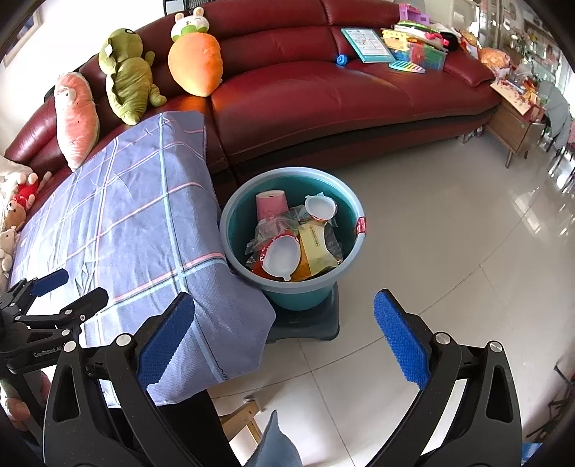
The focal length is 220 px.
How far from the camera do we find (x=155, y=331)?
0.239 ft

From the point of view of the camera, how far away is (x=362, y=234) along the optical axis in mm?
313

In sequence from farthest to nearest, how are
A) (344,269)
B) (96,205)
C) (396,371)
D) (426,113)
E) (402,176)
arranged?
1. (402,176)
2. (426,113)
3. (396,371)
4. (96,205)
5. (344,269)

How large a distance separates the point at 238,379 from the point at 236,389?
3.7 centimetres

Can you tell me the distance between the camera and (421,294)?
0.64m

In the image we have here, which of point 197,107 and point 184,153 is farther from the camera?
point 197,107

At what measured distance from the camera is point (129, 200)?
13.07 inches

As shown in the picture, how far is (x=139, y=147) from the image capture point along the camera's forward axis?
0.44 meters

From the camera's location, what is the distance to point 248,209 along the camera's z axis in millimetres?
410

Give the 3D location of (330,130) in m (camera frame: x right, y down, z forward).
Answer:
(0.150, -0.325, 0.649)

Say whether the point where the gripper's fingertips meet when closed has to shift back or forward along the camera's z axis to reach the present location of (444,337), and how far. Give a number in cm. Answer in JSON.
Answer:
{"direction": "back", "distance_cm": 6.7}

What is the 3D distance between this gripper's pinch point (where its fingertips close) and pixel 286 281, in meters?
0.17

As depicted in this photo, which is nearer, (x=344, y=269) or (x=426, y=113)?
(x=344, y=269)

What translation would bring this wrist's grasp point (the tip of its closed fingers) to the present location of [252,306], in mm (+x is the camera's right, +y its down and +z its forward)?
(-37, 48, 109)

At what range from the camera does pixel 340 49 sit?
2.834 ft

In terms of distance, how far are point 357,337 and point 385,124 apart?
75.1 centimetres

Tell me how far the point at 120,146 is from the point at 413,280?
103.8 cm

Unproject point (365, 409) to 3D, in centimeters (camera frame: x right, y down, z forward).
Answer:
(24.7, 53.8, 47.4)

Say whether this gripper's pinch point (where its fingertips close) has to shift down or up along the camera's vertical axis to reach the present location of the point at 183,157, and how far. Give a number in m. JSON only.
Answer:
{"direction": "up", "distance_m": 0.179}

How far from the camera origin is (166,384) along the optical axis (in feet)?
0.57

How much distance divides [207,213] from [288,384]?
56.1 cm

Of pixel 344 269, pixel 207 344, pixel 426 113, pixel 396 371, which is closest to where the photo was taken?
pixel 207 344

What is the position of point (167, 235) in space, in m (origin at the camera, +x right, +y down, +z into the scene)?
(-0.162, 0.005, 0.278)

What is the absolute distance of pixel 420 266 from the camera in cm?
69.3

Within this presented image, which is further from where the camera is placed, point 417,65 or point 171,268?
point 417,65

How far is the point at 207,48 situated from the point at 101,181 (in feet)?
2.31

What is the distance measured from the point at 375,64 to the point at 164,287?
123.6 centimetres
